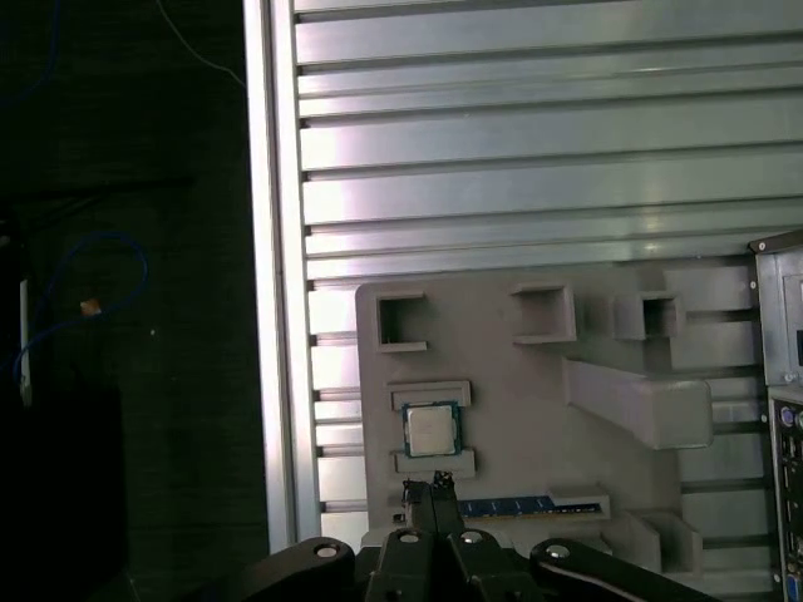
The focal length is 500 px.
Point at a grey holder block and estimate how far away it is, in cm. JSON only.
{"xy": [665, 413], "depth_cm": 20.7}
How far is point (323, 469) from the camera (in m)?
0.356
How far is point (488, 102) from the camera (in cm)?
36.3
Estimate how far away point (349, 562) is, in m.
0.103
